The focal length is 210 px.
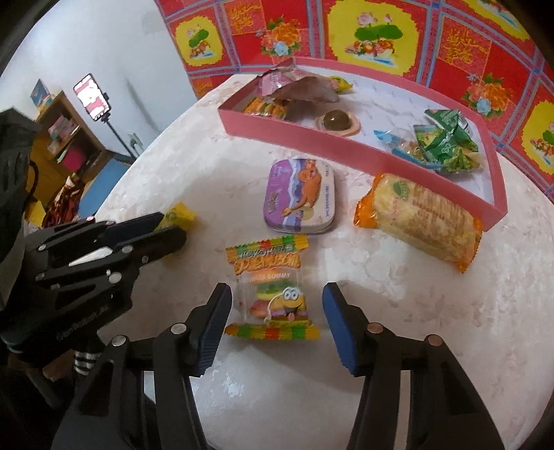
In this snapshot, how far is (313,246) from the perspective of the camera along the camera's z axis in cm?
13.9

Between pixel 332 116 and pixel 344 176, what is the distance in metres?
0.068

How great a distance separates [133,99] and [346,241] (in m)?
0.781

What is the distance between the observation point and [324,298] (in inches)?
4.44

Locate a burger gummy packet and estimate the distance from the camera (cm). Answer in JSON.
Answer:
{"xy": [272, 291], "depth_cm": 10.9}

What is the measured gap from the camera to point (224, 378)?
0.358 feet

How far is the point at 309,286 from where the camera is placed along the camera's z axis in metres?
0.129

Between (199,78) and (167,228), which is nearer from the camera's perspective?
(167,228)

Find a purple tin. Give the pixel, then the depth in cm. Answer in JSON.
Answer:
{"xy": [300, 196], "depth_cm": 13.9}

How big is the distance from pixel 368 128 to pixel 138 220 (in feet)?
0.736

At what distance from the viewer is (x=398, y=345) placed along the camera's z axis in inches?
2.41

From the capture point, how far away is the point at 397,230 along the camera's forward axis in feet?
0.407

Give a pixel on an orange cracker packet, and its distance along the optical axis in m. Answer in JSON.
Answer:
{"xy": [419, 222], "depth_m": 0.114}

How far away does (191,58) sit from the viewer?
0.285 metres

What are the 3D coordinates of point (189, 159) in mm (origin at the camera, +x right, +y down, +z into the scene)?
(-91, -75, 197)

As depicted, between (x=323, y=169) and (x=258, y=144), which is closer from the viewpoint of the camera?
(x=323, y=169)

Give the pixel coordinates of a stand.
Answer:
(120, 136)

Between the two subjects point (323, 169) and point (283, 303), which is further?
point (323, 169)

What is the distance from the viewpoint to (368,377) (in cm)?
5.2

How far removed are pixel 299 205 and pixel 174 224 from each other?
0.091 m

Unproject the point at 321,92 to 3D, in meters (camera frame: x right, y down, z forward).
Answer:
(0.040, -0.128, 0.162)
